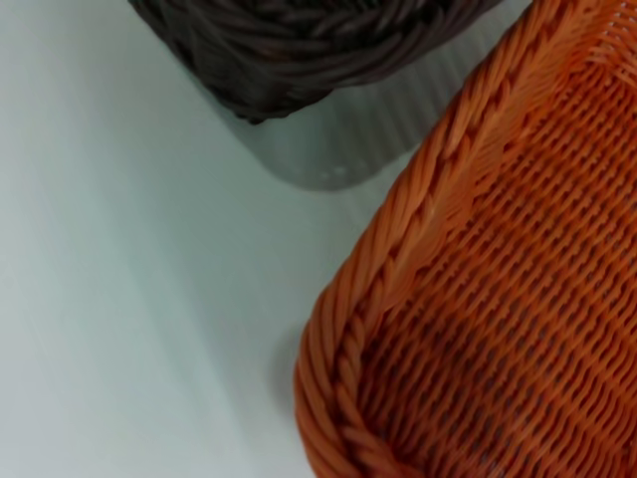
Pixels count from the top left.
Question: How much larger is the depth of pixel [301, 142] than that of pixel [104, 399]? Use inches.
Answer: 1.6 inches

Question: How much larger is the depth of pixel [348, 150] than that of pixel [70, 240]? Use inches.
Answer: 1.5 inches

Question: Is pixel [324, 211] less than 20 inches away from where the picture was taken?
Answer: yes

Question: i need the depth for pixel [261, 129]
Use inches.
Answer: 9.6 inches

Question: In three-dimensional space, how far apart are pixel [261, 129] and pixel [301, 142]? Use inches.
Answer: 0.7 inches

Question: From where this photo was taken, how far away is pixel [205, 102]? Use inches.
Answer: 9.4 inches

